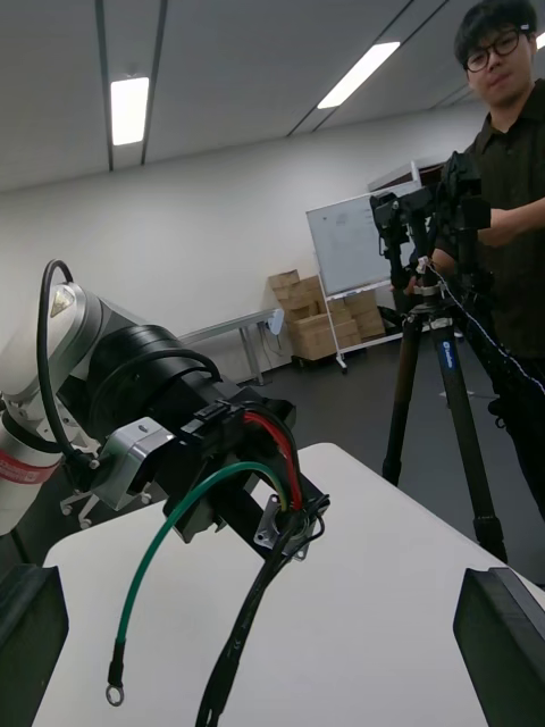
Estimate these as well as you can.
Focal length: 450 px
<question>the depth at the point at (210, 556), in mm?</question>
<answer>836 mm</answer>
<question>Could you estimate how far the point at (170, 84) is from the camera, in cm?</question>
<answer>374.7 cm</answer>
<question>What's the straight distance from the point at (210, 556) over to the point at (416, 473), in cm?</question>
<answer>193.6 cm</answer>
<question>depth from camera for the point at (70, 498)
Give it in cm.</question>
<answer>327.3 cm</answer>
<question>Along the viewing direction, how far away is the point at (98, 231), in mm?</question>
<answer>5173 mm</answer>
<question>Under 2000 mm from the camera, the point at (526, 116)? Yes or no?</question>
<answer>yes</answer>
